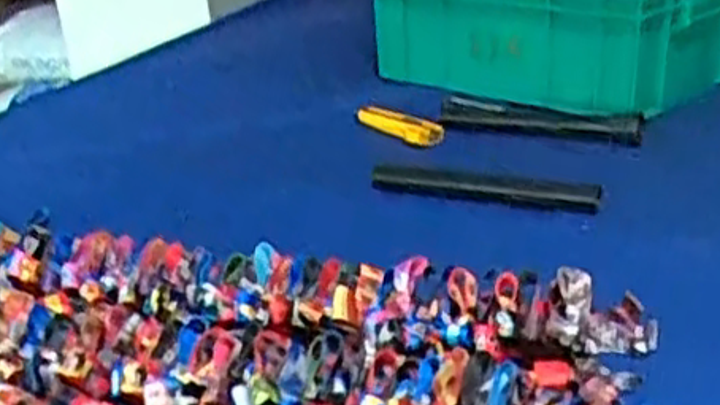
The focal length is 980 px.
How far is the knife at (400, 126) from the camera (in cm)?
109.9
